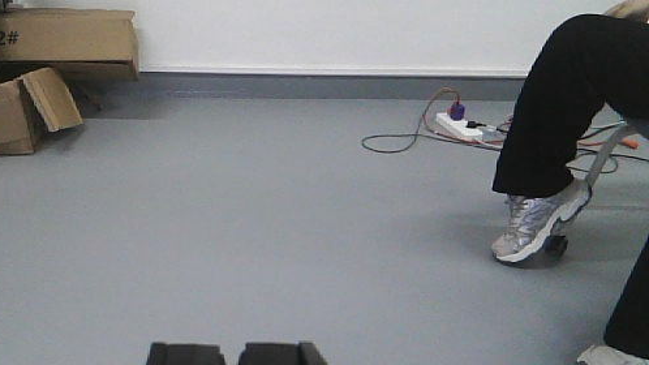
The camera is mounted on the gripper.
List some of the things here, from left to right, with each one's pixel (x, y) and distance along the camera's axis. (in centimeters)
- white power strip: [459, 129]; 242.8 cm
- gray sneaker: [532, 220]; 167.7 cm
- gray office chair: [557, 244]; 176.1 cm

